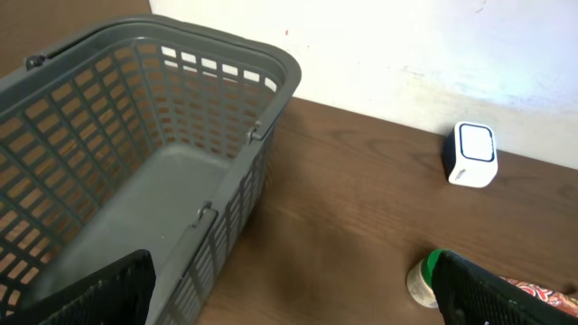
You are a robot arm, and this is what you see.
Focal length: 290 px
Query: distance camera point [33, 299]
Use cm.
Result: 39.9 cm, roughly.
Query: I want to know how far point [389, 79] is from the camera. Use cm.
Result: Its depth is about 66.8 cm.
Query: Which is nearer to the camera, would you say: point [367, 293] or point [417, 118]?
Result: The nearer one is point [367, 293].
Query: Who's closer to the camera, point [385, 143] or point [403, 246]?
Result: Point [403, 246] is nearer.
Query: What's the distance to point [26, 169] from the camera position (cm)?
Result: About 34.6 cm.
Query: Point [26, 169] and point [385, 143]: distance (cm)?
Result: Just about 64.1 cm.
